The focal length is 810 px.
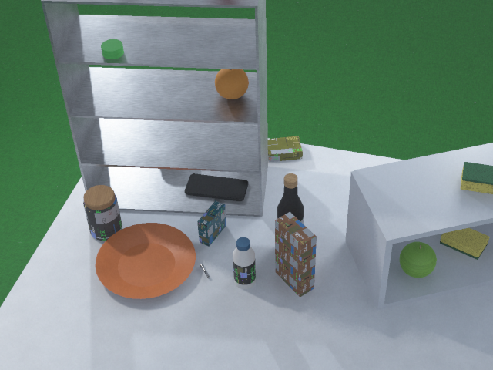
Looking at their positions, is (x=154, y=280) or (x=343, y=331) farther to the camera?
(x=154, y=280)

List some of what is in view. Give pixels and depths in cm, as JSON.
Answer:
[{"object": "sponge", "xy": [466, 241], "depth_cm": 185.6}, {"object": "jar", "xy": [102, 212], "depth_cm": 187.3}]

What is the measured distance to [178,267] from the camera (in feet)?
6.124

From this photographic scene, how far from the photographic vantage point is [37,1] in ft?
14.086

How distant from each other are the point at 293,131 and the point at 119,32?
1.734 metres

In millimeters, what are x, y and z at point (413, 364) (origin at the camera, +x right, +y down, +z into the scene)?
(345, 372, 1668)

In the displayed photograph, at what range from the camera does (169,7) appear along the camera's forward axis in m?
4.209

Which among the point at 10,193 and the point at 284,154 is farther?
the point at 10,193

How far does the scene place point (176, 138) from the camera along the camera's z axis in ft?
6.490

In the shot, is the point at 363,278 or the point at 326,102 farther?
the point at 326,102

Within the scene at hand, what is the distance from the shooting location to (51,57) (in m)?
3.909

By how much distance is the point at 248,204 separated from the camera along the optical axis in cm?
201.2

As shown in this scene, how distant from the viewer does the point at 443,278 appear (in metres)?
1.812

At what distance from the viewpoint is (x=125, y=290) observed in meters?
1.816

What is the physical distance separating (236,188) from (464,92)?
6.261 feet

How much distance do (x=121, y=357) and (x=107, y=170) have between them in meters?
0.587

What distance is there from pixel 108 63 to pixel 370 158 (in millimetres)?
774

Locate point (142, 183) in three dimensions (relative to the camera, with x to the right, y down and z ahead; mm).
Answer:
(-267, -5, 2080)
